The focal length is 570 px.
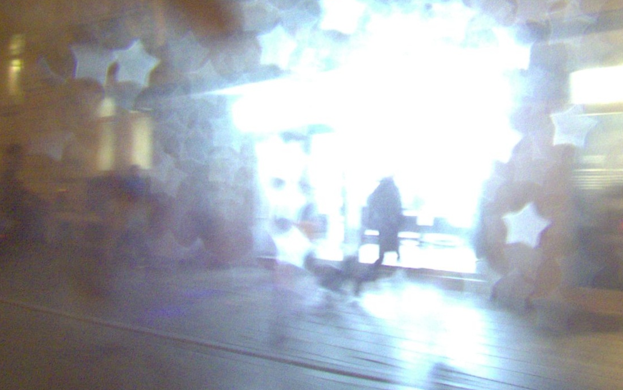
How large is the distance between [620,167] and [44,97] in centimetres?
1391

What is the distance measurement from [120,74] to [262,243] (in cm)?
566

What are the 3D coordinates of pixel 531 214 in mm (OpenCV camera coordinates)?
(2831, 237, 7250)

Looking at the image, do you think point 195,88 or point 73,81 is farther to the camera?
point 73,81

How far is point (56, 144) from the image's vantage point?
592 inches

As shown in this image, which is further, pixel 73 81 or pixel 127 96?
pixel 73 81

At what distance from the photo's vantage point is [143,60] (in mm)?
12308

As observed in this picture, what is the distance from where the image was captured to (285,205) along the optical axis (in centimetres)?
1082

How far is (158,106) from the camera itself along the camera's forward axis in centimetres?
1126

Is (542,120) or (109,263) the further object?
(109,263)

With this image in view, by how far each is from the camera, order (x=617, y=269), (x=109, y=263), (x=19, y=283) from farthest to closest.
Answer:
(x=109, y=263) → (x=19, y=283) → (x=617, y=269)

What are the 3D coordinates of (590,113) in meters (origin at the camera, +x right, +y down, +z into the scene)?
(3.41, -0.96, 6.83)

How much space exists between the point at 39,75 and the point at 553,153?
1286 cm

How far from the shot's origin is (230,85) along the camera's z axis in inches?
361

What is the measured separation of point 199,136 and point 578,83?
7.02m

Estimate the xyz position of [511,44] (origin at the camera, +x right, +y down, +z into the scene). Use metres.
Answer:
(2.30, -1.68, 6.43)

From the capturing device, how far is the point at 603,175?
22.0 ft

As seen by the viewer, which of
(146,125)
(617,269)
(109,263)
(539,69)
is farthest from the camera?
(146,125)

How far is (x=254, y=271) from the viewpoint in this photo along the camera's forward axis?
1001 cm

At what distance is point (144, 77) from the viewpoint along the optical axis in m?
12.5

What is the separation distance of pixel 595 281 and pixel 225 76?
597 centimetres

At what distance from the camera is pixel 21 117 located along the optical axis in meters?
16.3

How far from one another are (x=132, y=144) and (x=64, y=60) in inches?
143
